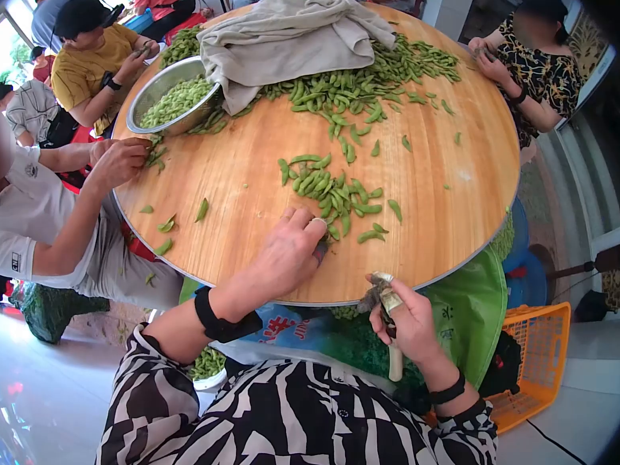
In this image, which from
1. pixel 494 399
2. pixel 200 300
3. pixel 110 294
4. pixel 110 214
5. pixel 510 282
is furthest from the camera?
pixel 510 282

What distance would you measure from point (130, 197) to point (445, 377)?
0.641 metres

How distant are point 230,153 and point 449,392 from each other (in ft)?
1.758

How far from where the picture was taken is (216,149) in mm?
432

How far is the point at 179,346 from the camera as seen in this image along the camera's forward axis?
250mm

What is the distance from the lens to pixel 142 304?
55.7cm

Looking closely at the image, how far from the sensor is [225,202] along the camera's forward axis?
399 millimetres

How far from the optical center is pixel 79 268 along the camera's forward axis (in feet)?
1.655

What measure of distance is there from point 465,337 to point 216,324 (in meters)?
0.460

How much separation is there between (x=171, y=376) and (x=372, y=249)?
1.113 ft

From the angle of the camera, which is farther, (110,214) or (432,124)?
(110,214)

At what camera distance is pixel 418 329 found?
0.815ft

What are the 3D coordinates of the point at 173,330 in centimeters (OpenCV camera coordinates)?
(-16.5, 11.9, 24.8)

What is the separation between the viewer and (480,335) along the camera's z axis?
0.357 meters

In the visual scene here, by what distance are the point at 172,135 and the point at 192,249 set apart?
0.271 meters

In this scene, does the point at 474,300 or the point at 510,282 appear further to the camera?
the point at 510,282

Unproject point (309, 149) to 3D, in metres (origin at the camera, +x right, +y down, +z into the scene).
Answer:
(0.001, -0.149, 0.422)

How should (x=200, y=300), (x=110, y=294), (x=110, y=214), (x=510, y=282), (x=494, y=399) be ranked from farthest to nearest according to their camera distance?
1. (x=510, y=282)
2. (x=110, y=214)
3. (x=110, y=294)
4. (x=494, y=399)
5. (x=200, y=300)

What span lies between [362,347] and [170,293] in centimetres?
51.6

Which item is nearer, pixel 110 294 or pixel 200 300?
pixel 200 300

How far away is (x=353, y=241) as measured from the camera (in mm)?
375

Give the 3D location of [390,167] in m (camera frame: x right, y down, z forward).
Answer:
(0.145, -0.115, 0.409)

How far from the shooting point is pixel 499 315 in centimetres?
34.9
